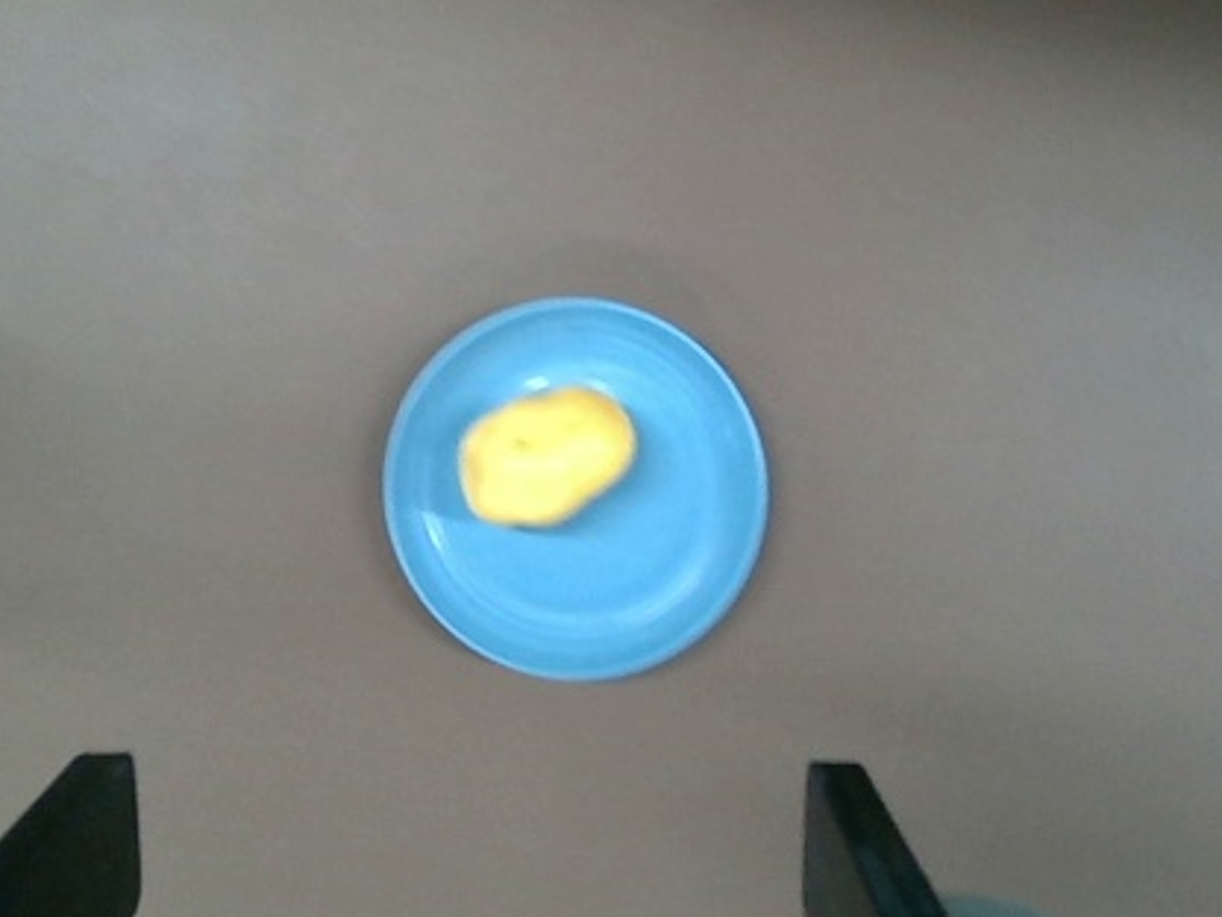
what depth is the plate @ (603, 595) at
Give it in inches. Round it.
24
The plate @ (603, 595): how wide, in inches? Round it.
8
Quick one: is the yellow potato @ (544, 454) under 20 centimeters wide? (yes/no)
yes
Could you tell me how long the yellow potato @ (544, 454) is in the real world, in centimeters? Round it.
9
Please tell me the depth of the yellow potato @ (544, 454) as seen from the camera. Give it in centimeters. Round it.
57
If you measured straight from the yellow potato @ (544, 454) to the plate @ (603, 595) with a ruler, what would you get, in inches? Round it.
4
